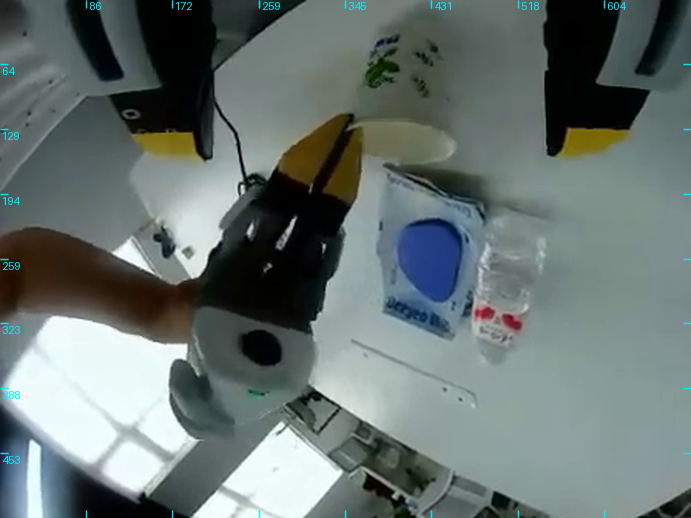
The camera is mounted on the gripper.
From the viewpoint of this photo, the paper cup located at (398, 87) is 159 millimeters away.
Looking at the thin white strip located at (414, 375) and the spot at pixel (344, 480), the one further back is the spot at pixel (344, 480).
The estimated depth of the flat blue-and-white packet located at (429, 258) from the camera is 335 millimeters.
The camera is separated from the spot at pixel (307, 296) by 207 millimeters.
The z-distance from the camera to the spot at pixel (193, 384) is 158 millimeters.
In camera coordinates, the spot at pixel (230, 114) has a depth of 445 millimeters.
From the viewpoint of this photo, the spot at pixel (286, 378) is 162 millimeters away.
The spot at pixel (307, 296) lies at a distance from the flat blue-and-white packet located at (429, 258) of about 173 millimeters.
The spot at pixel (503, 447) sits 512 millimeters from the camera.
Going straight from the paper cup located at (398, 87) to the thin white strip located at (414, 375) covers 524 millimeters.
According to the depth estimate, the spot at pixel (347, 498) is 4206 millimeters from the camera.
